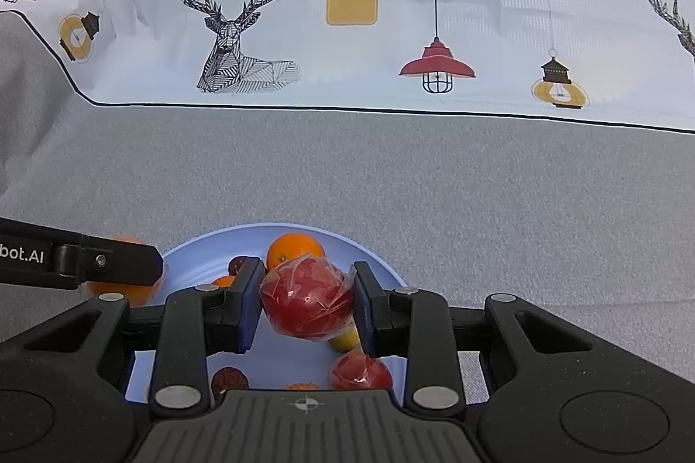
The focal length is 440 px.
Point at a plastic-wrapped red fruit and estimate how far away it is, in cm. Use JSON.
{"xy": [306, 297], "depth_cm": 12.5}
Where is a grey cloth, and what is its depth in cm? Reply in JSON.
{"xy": [657, 252], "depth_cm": 25.2}
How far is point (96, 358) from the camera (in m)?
0.06
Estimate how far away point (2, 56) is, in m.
0.39
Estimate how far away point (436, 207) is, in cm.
32.6
